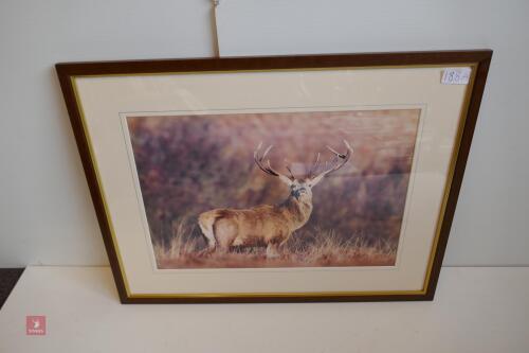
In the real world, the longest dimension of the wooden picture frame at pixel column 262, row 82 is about fifty-nine centimetres.
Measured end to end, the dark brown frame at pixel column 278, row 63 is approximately fifty-nine centimetres.
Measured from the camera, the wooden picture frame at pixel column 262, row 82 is eighty-two centimetres away.
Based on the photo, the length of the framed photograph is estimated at sixty-two centimetres.
